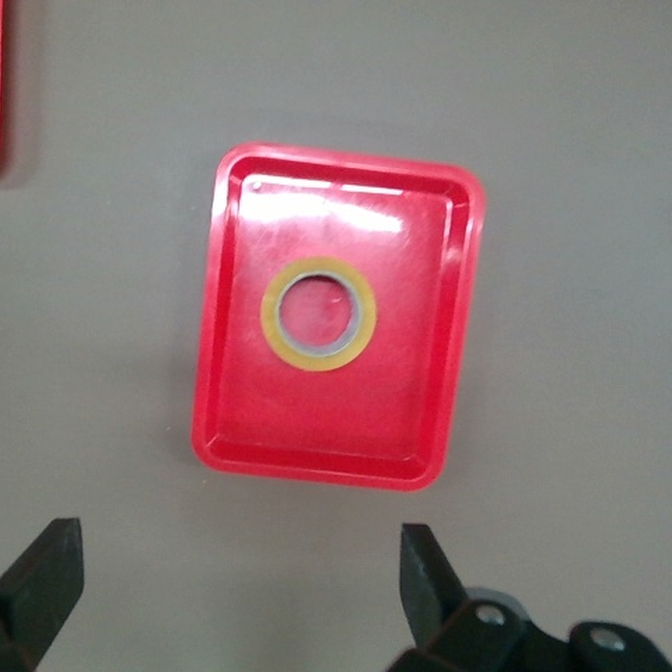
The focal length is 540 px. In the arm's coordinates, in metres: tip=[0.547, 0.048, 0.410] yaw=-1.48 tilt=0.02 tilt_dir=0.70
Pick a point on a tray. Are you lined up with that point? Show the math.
Tray: at (319, 427)
Going straight down, the gripper lands at: (273, 356)
Gap right in the picture ≈ 0.049 m
Gap up in the picture ≈ -0.077 m
Picture right, in the arm's axes = (cos(yaw), sin(yaw)) = (cos(-1.48), sin(-1.48)) = (0.091, -0.996)
Picture up, in the arm's axes = (-sin(yaw), cos(yaw)) = (0.996, 0.091)
Move = gap right × picture right + gap up × picture up = 0.049 × (0.091, -0.996) + (-0.077) × (0.996, 0.091) = (-0.072, -0.056) m
Goal = tip + move = (0.547, 0.048) + (-0.072, -0.056) = (0.475, -0.008) m
Distance to move = √((-0.072)² + (-0.056)²) = 0.091 m
Lined up (within 0.02 m)? 0.091 ≥ 0.02, so no
